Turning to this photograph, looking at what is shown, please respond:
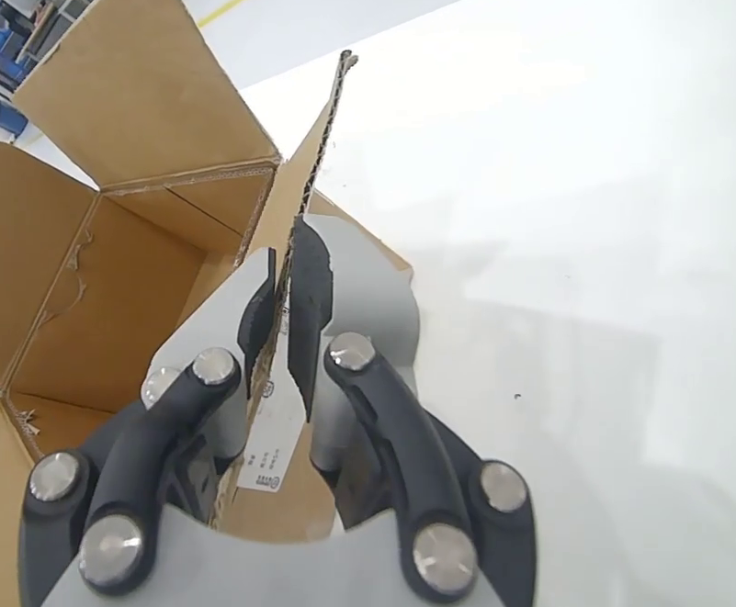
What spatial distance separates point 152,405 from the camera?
0.248ft

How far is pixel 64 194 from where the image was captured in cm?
39.4

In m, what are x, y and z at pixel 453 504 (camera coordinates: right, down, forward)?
(0.012, 0.029, 0.070)

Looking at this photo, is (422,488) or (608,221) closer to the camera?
(422,488)

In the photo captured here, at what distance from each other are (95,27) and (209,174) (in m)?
0.115

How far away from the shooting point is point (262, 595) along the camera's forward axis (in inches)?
2.23

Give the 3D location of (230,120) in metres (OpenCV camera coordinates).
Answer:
(-0.079, -0.103, 0.232)

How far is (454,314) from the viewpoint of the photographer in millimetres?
334

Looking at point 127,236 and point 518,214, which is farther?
point 127,236

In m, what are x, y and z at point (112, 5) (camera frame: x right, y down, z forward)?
(-0.130, -0.152, 0.188)

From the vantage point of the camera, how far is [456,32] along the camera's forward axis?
425mm

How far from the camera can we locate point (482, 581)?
0.205 feet

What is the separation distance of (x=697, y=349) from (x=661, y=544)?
9.7 cm

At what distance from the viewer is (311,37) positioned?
181.2 cm

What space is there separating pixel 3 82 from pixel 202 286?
6.354 m

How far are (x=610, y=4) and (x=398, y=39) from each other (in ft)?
0.702

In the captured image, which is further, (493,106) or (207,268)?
(207,268)

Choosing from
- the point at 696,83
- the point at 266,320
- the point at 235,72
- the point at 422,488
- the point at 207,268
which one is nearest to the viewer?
the point at 422,488

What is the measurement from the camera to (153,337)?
496 millimetres

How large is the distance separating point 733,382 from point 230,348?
0.256m

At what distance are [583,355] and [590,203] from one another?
0.330 feet

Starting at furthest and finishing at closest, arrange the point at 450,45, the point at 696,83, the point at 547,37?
1. the point at 450,45
2. the point at 547,37
3. the point at 696,83

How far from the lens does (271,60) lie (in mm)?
1952
